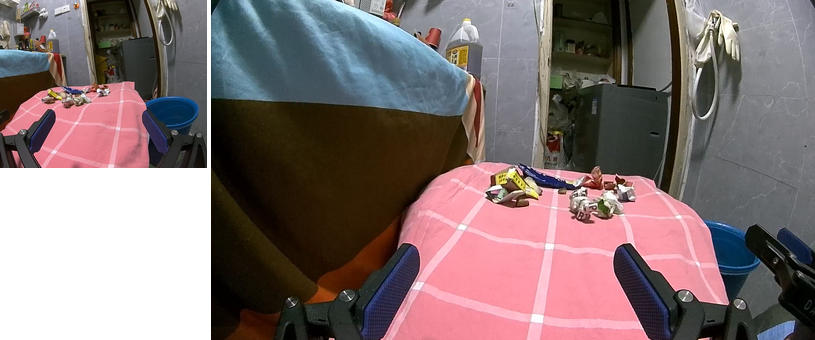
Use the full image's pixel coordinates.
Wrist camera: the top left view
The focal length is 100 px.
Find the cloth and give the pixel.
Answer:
(92,132)

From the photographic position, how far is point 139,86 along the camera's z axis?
51.60 inches

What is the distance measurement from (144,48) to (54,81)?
44.03 inches

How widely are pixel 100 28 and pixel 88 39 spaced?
1.373 m

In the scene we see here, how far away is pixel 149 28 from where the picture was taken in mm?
1319

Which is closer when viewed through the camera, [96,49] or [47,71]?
[47,71]

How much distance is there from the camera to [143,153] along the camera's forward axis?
0.166m

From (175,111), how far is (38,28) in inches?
55.38

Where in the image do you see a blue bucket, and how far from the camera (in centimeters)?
(172, 112), 44.2 centimeters

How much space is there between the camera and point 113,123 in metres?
0.234

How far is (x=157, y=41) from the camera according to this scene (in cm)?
87.0

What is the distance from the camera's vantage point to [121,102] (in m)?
0.301

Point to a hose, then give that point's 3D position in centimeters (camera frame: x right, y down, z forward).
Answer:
(164,10), at (55.2, -63.8, 61.0)

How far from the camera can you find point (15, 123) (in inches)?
8.59

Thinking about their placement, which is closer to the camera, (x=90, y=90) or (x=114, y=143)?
(x=114, y=143)

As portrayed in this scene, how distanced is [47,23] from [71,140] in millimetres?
1141

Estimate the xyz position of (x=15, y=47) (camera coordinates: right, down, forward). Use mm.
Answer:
(-922, -373, 733)

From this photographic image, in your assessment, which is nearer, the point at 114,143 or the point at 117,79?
the point at 114,143

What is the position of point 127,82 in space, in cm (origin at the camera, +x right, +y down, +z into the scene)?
(13.1, -1.0, 55.1)

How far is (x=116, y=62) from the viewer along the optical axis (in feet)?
6.087
